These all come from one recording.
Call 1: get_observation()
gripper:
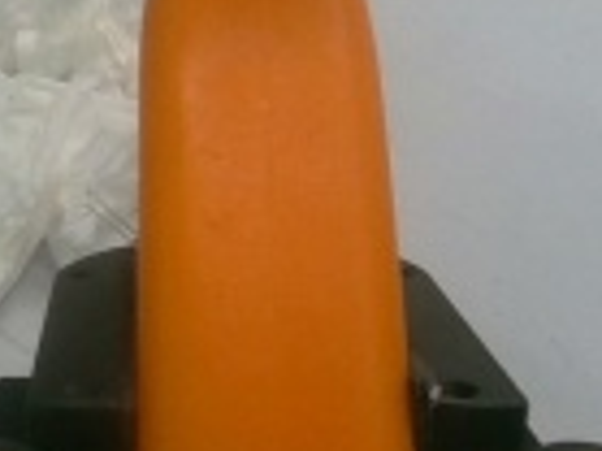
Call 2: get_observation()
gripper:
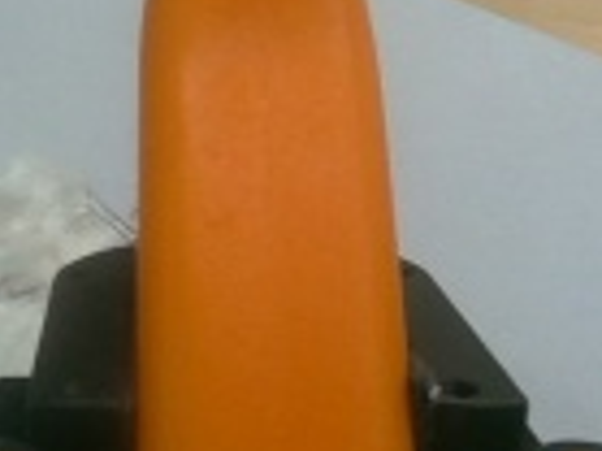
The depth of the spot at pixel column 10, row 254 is two hundred thirty-four millimetres.
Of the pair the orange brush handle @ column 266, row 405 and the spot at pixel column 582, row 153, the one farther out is the spot at pixel column 582, row 153.
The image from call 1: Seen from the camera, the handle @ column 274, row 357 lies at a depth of seventy-eight millimetres.
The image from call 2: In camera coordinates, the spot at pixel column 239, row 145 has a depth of eighty-six millimetres.
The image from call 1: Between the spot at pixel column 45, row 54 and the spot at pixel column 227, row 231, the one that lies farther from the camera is the spot at pixel column 45, row 54.
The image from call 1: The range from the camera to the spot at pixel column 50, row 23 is two hundred seventy-four millimetres.
